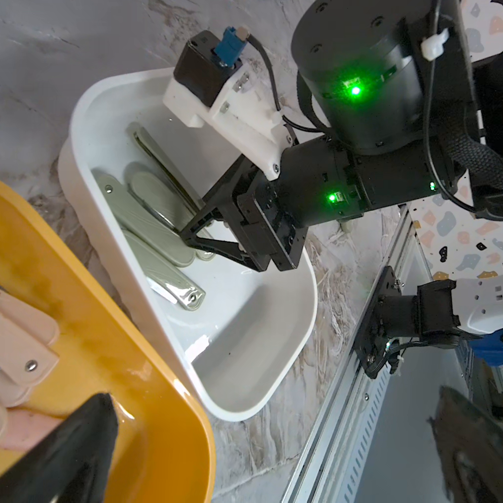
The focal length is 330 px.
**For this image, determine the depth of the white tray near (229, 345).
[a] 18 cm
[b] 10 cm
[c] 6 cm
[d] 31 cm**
d

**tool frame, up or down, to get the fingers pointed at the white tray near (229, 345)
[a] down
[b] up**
a

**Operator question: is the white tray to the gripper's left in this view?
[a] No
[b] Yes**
b

